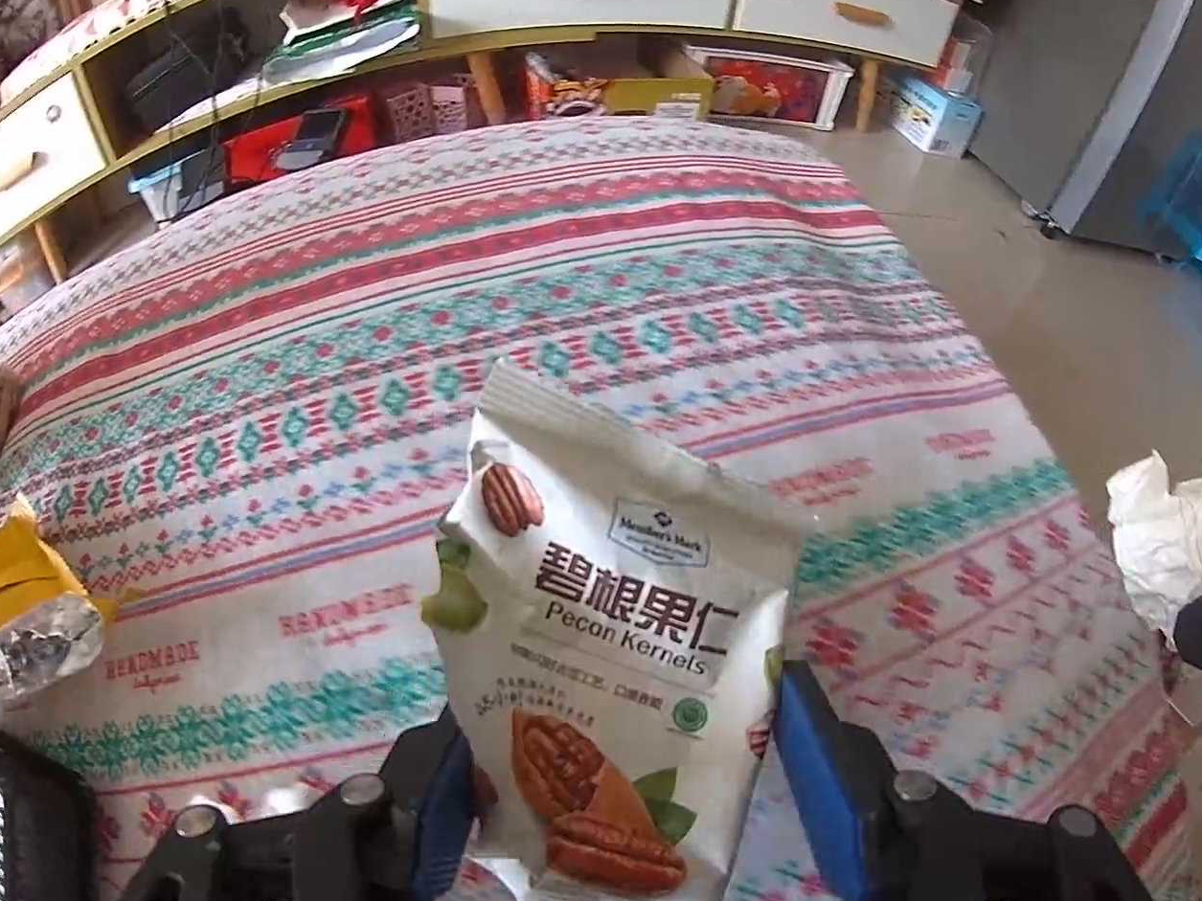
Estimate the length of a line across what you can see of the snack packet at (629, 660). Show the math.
Physical size: about 6.8 cm
Edges: (421, 613), (774, 693)
Size in pixels = sqrt((774 - 421)^2 + (693 - 613)^2) = 362 px
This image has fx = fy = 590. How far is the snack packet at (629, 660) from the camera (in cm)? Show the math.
Distance from the camera = focal length * physical size / size in pixels = 590 * 6.8 / 362 = 11.1 cm
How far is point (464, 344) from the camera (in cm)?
18.5
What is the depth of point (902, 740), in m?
0.139
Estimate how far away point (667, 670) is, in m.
0.111
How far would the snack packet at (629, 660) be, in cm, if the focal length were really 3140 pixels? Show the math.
Distance from the camera = focal length * physical size / size in pixels = 3140 * 6.8 / 362 = 59.0 cm
